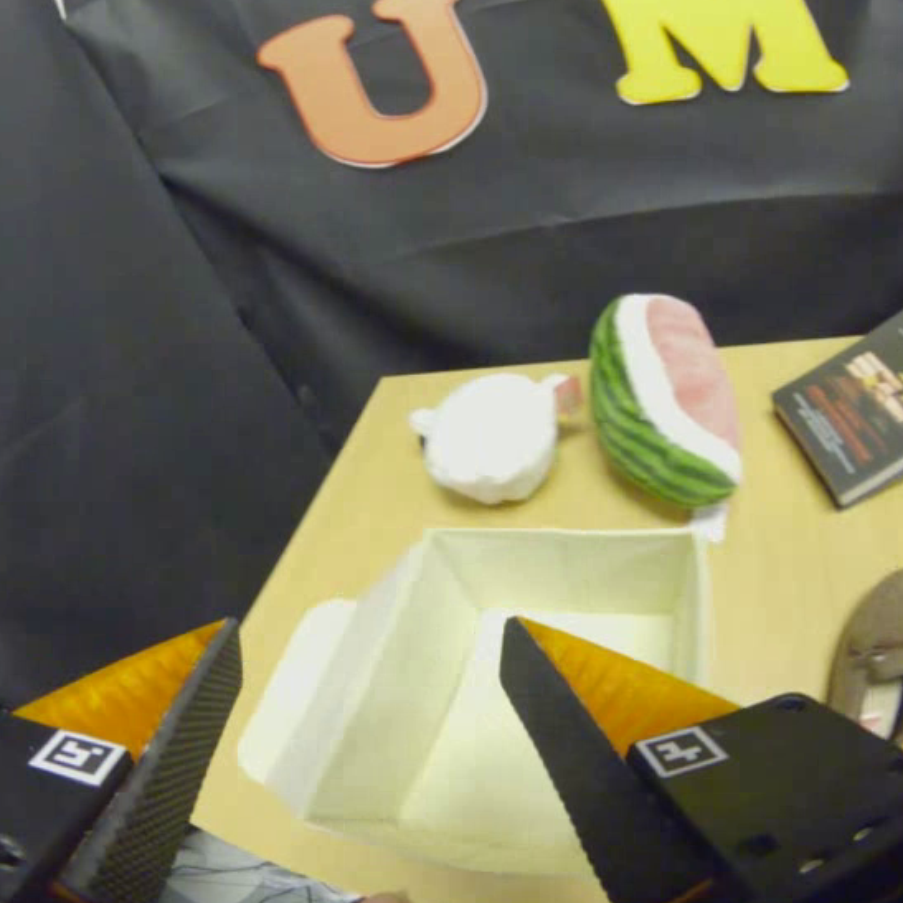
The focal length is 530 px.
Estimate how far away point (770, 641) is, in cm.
30.3
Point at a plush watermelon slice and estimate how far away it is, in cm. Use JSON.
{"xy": [664, 397], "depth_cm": 44.1}
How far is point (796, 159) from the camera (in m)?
0.482
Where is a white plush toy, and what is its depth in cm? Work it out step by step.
Location: (491, 436)
Edge pixels: (421, 439), (558, 439)
Size in the image = 558 - 421 = 137 px
Real size ≈ 14.8 cm
Distance = focal length * real size / size in the image = 530 * 14.8 / 137 = 57.3 cm
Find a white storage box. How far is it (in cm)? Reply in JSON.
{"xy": [469, 614], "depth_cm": 41.3}
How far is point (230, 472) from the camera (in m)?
0.969
